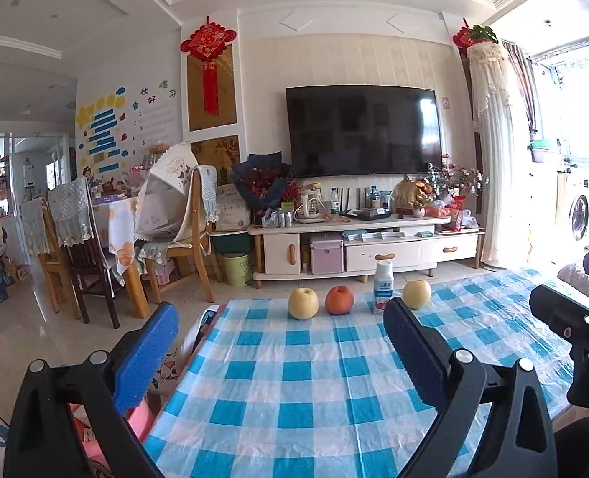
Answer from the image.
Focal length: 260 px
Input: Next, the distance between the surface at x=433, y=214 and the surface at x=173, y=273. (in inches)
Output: 85.8
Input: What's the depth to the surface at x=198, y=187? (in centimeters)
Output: 145.8
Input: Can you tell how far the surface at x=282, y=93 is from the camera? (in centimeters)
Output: 176.3
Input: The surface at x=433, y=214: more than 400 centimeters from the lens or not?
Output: no
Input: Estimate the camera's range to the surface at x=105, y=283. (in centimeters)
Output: 122.6
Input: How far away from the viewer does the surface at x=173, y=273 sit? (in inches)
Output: 81.7
